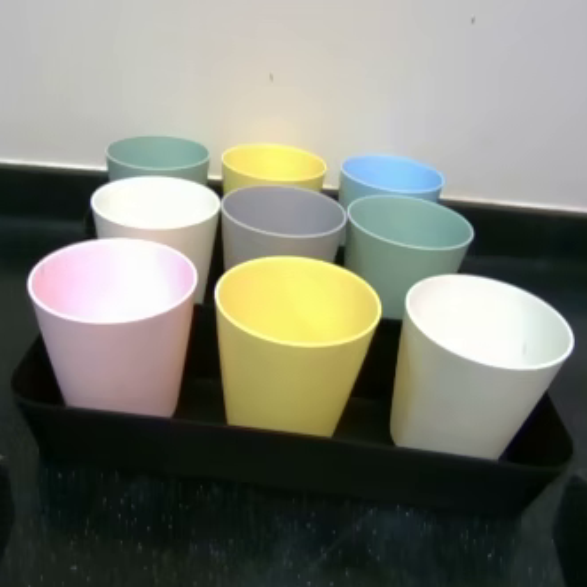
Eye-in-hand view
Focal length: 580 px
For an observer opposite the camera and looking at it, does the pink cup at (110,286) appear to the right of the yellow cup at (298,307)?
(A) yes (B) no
(A) yes

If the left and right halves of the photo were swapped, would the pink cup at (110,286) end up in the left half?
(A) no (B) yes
(A) no

